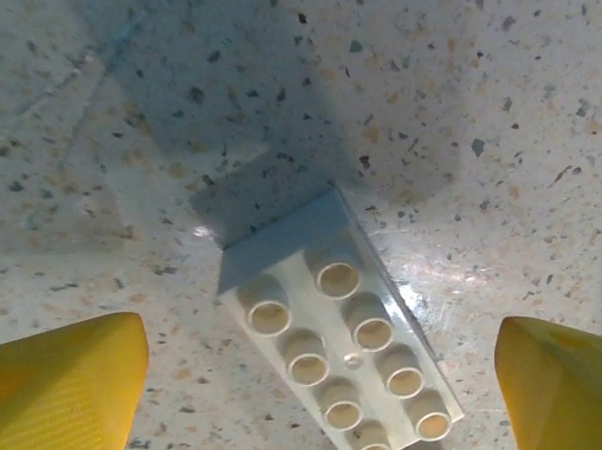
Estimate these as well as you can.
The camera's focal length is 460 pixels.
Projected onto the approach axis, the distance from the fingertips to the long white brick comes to 0.3 inches.
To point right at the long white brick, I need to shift 0.2 inches to the right and 0.3 inches down.
